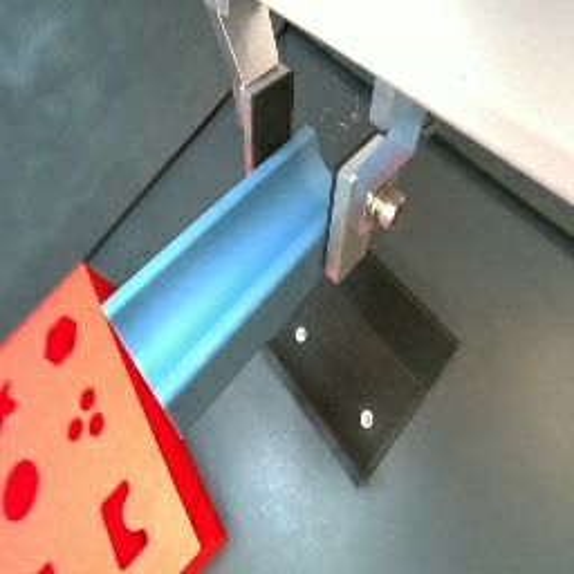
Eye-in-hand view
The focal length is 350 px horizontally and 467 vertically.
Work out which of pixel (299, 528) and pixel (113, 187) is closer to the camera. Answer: Of pixel (299, 528) and pixel (113, 187), the camera is closer to pixel (299, 528).
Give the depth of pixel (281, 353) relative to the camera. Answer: Along the camera's viewing axis, pixel (281, 353) is 31 centimeters out.
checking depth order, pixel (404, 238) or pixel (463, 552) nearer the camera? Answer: Of pixel (404, 238) and pixel (463, 552), nearest the camera position is pixel (463, 552).
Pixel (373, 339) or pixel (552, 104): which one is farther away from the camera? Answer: Between pixel (373, 339) and pixel (552, 104), the more distant from the lens is pixel (373, 339).
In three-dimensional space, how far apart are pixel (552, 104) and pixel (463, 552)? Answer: Straight-line distance, pixel (552, 104) to pixel (463, 552): 26 centimeters.
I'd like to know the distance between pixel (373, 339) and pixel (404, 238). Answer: The vector from pixel (373, 339) to pixel (404, 238) has a length of 8 centimeters.
